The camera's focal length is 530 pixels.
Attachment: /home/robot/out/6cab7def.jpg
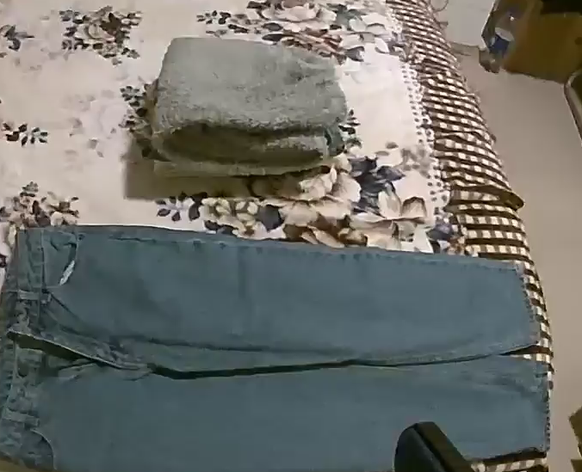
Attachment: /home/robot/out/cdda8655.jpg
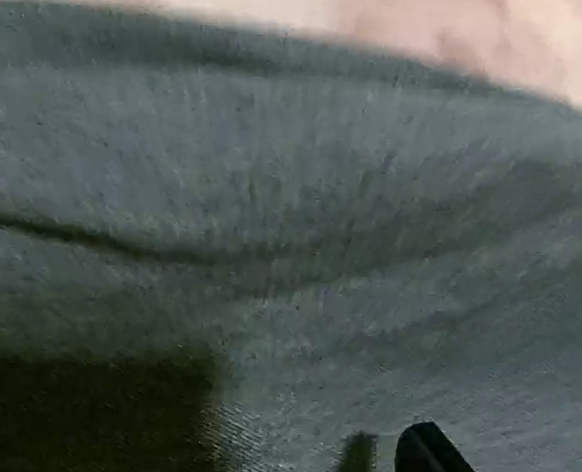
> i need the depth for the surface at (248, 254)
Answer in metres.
Looks like 0.111m.
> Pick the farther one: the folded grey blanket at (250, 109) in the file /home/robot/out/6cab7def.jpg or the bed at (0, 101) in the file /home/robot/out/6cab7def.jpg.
Looks like the bed.
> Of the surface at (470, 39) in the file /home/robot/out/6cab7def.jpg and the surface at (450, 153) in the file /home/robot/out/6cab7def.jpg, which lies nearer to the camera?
Looks like the surface at (450, 153) in the file /home/robot/out/6cab7def.jpg.
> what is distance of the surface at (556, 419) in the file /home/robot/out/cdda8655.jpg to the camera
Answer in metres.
It's about 0.126m away.
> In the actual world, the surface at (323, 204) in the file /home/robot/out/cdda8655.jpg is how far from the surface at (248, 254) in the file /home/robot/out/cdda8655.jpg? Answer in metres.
Estimated: 0.020m.
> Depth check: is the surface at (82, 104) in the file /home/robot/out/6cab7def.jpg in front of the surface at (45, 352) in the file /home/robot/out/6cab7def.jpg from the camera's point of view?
No
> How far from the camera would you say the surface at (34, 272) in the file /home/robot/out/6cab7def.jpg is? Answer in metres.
That's 0.734m.
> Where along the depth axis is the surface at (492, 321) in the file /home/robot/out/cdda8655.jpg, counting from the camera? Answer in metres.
It's 0.123m away.
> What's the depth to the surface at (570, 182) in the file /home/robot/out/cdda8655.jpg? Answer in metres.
0.130m from the camera.
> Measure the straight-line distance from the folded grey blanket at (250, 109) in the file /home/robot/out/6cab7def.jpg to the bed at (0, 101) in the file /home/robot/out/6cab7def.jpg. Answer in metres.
Roughly 0.538m.
